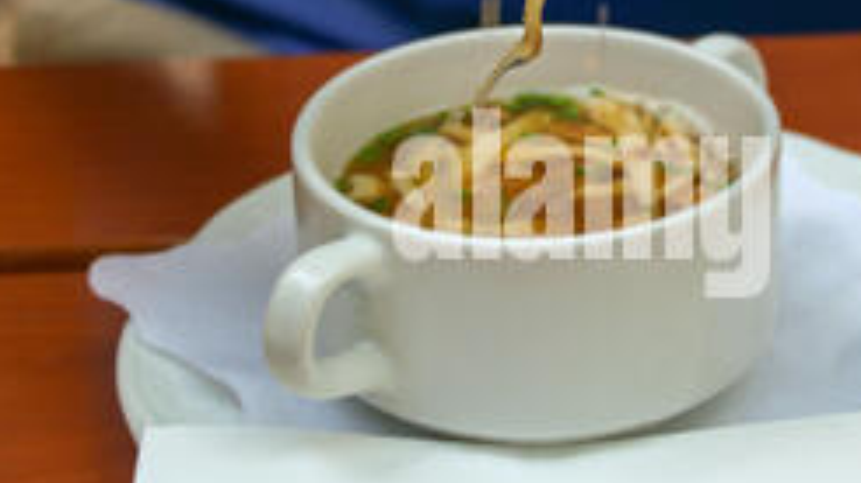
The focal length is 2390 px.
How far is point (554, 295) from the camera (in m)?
0.48
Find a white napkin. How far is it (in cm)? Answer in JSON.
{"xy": [820, 344], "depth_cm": 53.3}
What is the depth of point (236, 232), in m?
0.57
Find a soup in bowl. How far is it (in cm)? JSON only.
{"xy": [533, 243], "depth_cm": 47.5}
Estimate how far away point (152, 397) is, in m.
0.51
